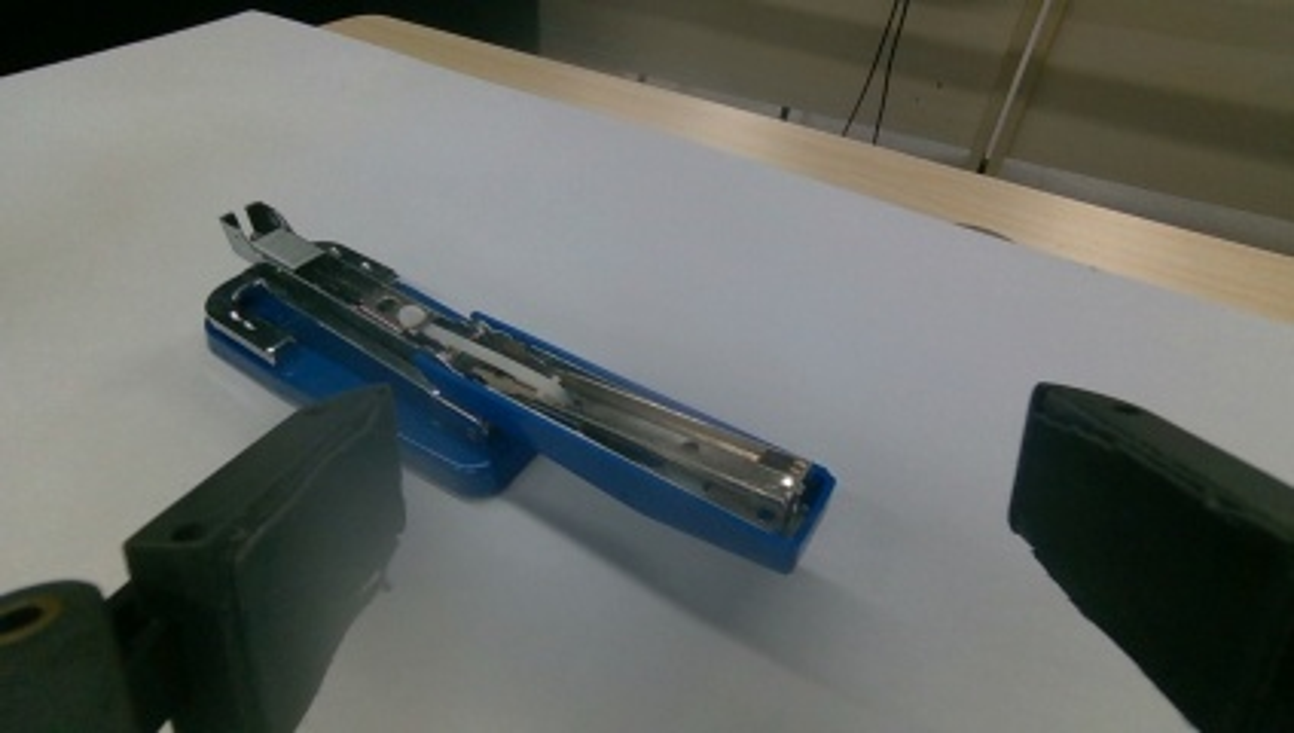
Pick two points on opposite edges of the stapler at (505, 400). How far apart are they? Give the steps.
Actual size ≈ 4.7 cm
Edges: (462, 492), (535, 337)
Size in pixels = √((535 - 462)² + (492 - 337)²) = 171 px
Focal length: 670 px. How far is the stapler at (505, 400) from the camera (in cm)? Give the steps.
Distance from the camera = focal length × actual size / size in pixels = 670 × 4.7 / 171 = 18.4 cm
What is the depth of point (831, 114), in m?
1.375
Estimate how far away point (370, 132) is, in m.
0.356
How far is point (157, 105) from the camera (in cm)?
38.0
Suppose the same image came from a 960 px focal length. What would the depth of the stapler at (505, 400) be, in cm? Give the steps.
Distance from the camera = focal length × actual size / size in pixels = 960 × 4.7 / 171 = 26.4 cm
